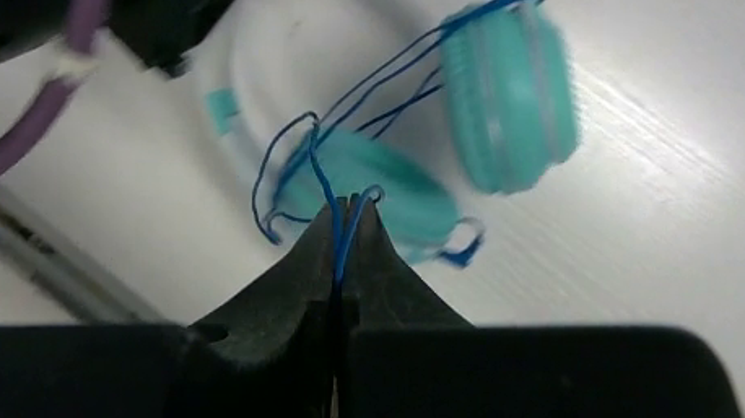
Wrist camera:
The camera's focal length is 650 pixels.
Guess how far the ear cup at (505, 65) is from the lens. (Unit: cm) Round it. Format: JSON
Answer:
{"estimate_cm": 27}
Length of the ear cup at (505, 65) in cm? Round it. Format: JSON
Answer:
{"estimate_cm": 8}
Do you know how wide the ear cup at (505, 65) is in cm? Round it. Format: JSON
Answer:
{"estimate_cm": 5}
